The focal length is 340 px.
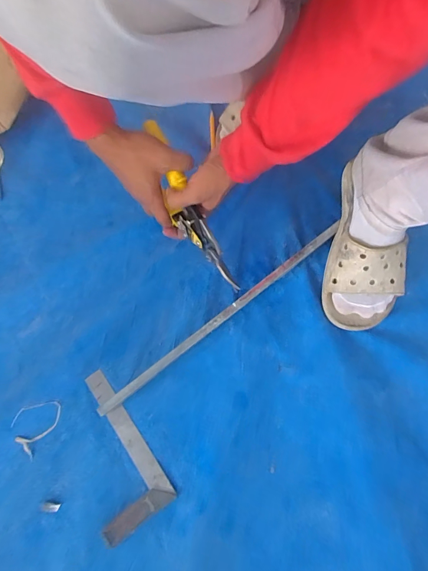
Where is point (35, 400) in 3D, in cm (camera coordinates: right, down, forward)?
(-25.4, 16.3, 48.7)

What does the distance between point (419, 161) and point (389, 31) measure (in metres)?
0.138

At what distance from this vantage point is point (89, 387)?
502 mm

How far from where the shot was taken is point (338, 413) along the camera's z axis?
1.537ft

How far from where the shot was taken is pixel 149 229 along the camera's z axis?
575 mm

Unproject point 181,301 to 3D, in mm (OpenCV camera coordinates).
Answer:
(-51, 25, 538)

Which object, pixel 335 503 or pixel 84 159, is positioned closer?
pixel 335 503

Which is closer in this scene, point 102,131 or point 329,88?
point 329,88

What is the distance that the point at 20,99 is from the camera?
0.600 metres

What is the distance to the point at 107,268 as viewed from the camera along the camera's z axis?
0.563 meters

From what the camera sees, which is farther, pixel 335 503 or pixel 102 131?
pixel 335 503

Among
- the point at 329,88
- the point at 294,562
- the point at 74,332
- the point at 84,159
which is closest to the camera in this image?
the point at 329,88

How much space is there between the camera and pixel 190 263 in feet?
1.815

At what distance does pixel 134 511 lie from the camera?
44.7 cm

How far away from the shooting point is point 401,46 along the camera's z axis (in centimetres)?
26.3

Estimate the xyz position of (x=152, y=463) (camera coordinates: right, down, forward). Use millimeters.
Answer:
(-84, 242, 468)

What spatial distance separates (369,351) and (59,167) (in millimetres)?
601

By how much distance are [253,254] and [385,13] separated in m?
0.343

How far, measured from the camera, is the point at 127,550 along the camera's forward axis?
0.431 metres

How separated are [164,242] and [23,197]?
27.4cm

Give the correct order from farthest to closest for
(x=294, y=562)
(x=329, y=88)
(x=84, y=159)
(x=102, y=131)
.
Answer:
(x=84, y=159) > (x=294, y=562) > (x=102, y=131) > (x=329, y=88)

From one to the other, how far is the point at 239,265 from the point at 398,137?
10.72 inches

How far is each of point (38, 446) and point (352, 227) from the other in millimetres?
540
